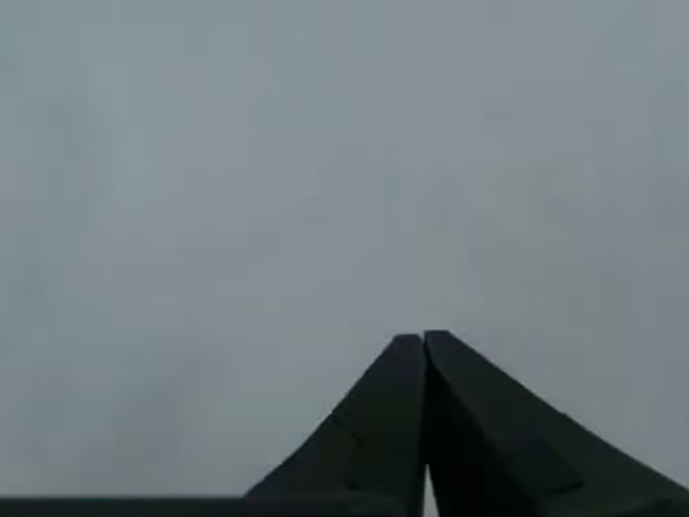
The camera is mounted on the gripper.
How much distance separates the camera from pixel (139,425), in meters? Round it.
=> 0.15 meters
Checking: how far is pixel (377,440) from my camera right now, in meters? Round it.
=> 0.07 meters
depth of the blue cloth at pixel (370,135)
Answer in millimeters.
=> 156 millimeters
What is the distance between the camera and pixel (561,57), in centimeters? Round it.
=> 15 centimeters
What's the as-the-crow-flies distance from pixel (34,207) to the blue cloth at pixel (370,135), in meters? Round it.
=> 0.08 meters
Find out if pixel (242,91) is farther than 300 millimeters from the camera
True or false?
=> false
